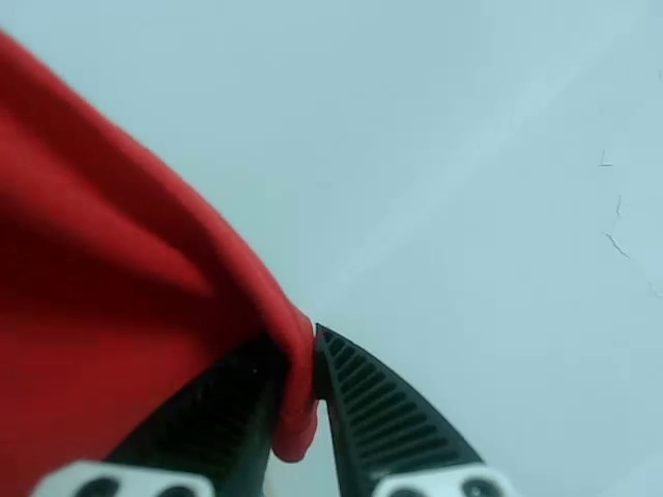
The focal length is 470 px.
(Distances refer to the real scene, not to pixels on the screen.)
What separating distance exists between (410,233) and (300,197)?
153mm

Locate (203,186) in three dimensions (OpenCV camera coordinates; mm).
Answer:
(-164, -74, 555)

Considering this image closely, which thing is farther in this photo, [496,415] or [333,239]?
[333,239]

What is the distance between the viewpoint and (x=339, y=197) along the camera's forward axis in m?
0.618

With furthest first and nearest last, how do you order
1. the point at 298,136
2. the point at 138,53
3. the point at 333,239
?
the point at 333,239 → the point at 298,136 → the point at 138,53

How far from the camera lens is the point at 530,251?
1.798ft

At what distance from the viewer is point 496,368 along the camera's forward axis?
0.549 m

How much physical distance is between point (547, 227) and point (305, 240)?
1.005 feet

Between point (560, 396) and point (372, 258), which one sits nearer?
point (560, 396)

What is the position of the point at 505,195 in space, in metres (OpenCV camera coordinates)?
(0.198, -0.065, 0.566)

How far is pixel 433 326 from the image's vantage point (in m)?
0.594

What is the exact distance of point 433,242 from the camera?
23.91 inches

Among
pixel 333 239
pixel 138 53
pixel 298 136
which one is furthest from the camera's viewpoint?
pixel 333 239

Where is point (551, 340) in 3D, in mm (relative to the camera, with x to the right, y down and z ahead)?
(235, 102, 524)

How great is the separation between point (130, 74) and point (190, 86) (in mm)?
57

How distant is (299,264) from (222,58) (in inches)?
11.47

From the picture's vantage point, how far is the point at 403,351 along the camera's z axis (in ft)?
1.989

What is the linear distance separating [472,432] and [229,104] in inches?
18.11

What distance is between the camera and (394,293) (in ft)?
2.035

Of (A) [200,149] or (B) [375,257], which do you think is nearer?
(A) [200,149]

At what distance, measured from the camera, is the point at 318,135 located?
560 millimetres

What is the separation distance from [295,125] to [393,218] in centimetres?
18.5

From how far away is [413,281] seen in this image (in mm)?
612
